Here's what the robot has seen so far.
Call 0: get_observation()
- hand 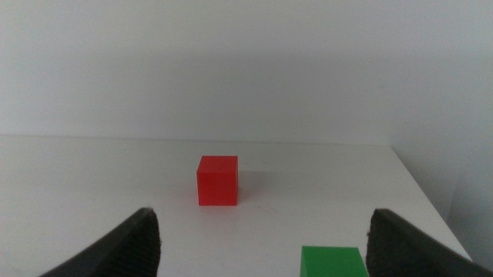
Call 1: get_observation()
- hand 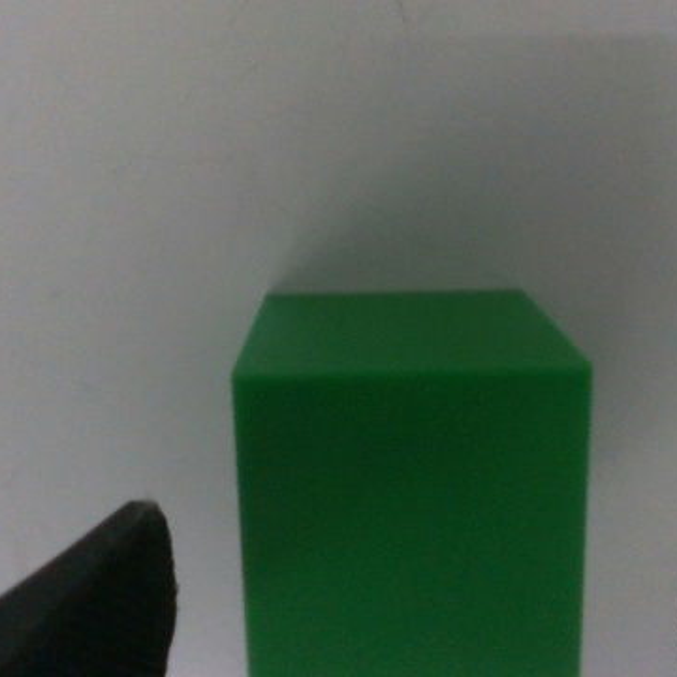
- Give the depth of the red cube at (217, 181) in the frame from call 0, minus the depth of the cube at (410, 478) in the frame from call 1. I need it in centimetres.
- 32.6cm.
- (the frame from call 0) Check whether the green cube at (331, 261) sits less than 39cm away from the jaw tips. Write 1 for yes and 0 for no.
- 1
